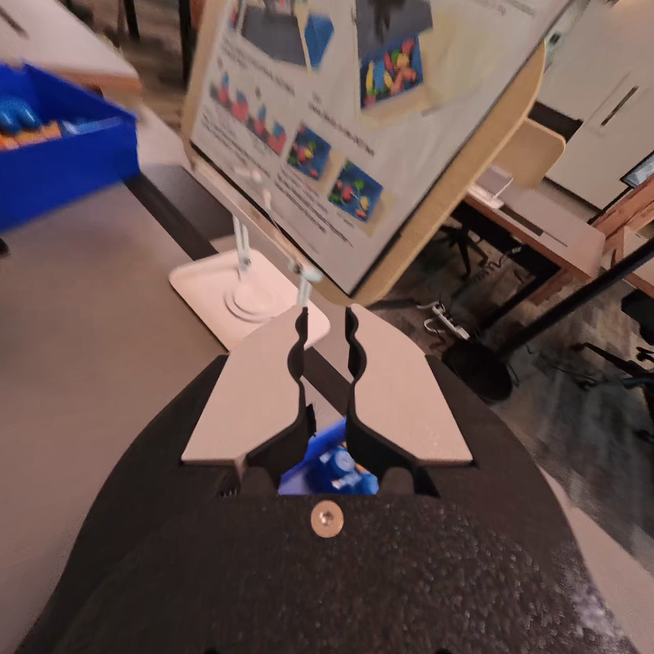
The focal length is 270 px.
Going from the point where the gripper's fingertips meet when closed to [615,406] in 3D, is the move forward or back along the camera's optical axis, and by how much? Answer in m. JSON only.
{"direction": "forward", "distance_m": 1.594}

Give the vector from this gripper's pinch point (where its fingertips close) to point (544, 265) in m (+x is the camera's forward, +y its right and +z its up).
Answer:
(1.079, 0.969, 0.267)

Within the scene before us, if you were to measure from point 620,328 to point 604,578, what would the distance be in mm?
3093

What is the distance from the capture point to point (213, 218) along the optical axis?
1.761 ft

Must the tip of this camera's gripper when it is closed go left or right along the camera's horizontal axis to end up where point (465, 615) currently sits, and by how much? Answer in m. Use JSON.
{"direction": "right", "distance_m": 0.020}

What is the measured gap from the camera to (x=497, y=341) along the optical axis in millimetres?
1762

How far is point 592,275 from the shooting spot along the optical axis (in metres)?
1.109

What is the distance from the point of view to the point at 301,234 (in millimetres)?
275

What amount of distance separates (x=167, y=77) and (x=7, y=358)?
11.837ft

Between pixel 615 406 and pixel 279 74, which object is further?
pixel 615 406

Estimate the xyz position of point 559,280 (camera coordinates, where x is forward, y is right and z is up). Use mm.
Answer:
(2022, 1710, 345)

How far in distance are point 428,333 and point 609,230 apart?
1.382m

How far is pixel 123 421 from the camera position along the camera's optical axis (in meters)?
0.293

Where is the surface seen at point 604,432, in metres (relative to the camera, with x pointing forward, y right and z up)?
(1.564, 1.581, -0.601)

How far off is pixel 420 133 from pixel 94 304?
0.422m

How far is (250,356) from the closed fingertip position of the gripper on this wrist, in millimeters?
60

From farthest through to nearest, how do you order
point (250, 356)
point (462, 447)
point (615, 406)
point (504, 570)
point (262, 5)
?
1. point (615, 406)
2. point (262, 5)
3. point (250, 356)
4. point (462, 447)
5. point (504, 570)

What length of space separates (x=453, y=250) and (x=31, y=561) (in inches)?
104.12

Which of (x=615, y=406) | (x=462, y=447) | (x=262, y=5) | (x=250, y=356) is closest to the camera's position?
(x=462, y=447)

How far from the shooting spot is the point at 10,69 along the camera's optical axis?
0.458 m

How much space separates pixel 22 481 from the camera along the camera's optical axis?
0.243 metres

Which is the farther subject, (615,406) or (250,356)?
(615,406)

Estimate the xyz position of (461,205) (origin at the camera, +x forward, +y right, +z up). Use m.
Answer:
(1.388, 0.681, 0.616)

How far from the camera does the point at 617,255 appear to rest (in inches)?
45.88

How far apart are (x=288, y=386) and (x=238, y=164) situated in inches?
12.15

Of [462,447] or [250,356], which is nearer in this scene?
[462,447]

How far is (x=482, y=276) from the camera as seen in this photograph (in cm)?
139.7
